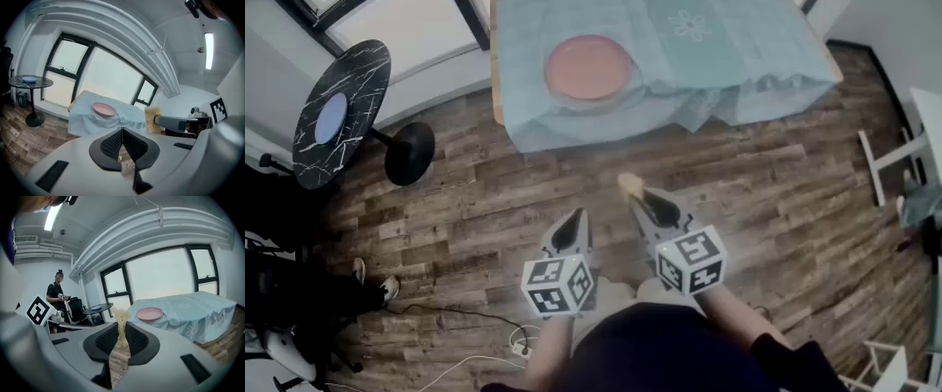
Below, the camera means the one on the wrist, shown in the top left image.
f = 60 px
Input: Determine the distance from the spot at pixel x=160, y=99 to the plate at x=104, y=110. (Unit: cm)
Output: 221.1 cm
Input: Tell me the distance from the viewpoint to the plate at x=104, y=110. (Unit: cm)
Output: 58.2 cm
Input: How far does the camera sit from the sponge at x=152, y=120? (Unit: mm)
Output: 137 mm
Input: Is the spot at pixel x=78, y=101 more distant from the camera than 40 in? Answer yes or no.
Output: no
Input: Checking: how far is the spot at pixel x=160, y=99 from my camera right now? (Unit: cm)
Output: 201.7 cm
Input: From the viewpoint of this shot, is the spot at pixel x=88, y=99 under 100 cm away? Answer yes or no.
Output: yes
